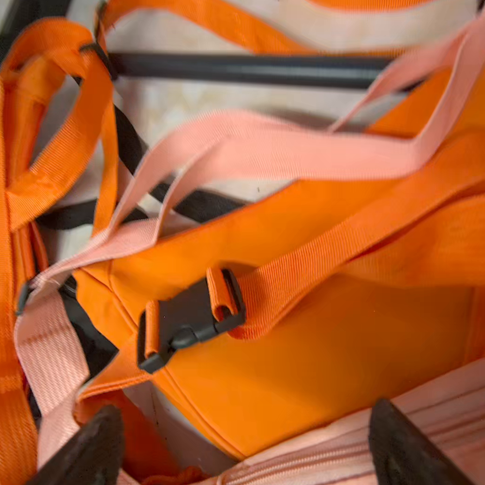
How far left/right must the TCP travel to sit in line with the black buckle at (192,320)?
Options: left by 30 mm | right by 30 mm
left by 30 mm
How far forward, along the gripper's axis, is the black buckle at (192,320) from the tips of the jaws?
Options: 380 mm | 72 mm | 218 mm | 125 mm
72 mm
